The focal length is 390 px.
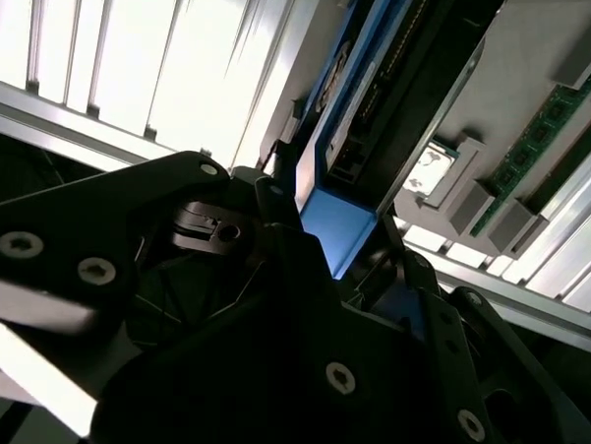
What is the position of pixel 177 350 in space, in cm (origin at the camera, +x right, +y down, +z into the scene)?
(-2.0, 2.2, 6.5)

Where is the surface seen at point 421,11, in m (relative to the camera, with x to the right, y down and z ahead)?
(0.032, -0.054, 0.099)

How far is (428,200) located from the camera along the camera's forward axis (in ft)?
0.893

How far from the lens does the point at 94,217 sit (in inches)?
2.94

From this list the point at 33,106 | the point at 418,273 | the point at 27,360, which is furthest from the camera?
the point at 33,106

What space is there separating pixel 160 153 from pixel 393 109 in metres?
0.207

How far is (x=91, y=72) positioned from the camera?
0.249m

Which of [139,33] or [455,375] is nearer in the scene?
[455,375]

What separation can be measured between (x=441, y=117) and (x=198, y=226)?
74 millimetres

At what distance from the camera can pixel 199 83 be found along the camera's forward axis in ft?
0.826

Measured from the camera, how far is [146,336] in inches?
2.91

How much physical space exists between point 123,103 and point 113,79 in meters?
0.016

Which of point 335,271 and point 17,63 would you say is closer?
point 335,271

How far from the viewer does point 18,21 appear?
9.25 inches

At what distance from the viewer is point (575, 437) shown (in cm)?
8.0

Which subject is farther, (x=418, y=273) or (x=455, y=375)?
(x=418, y=273)

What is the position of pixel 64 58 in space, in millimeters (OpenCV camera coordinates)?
(-147, -104, 245)

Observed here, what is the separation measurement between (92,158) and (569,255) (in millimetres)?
376

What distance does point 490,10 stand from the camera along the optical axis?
0.095 meters

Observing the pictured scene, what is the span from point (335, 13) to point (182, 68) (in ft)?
0.332

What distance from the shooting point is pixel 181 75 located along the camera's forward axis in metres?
0.249

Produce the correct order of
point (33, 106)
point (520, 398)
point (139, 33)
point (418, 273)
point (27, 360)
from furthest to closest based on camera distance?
point (33, 106) → point (139, 33) → point (418, 273) → point (520, 398) → point (27, 360)

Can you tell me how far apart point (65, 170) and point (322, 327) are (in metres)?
1.309
